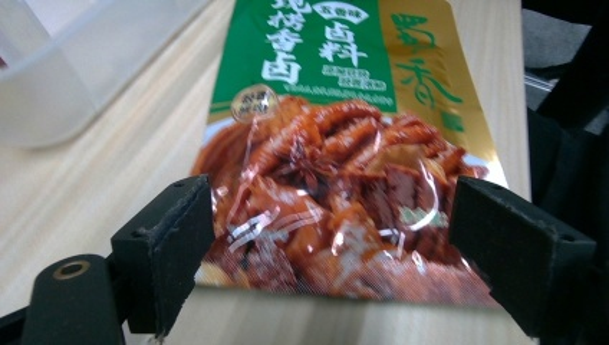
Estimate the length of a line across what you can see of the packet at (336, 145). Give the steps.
Physical size ≈ 16.0 cm
Endpoints: (206, 138), (496, 155)
Apparent size = √((496 - 206)² + (155 - 138)²) = 290 px
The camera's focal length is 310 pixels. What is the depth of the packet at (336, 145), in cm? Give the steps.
Depth = focal length · physical size / apparent size = 310 · 16.0 / 290 = 17.1 cm
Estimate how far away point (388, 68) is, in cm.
19.2
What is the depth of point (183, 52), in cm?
19.4
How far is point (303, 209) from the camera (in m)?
0.142
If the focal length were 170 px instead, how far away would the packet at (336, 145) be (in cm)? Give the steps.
Depth = focal length · physical size / apparent size = 170 · 16.0 / 290 = 9.4 cm
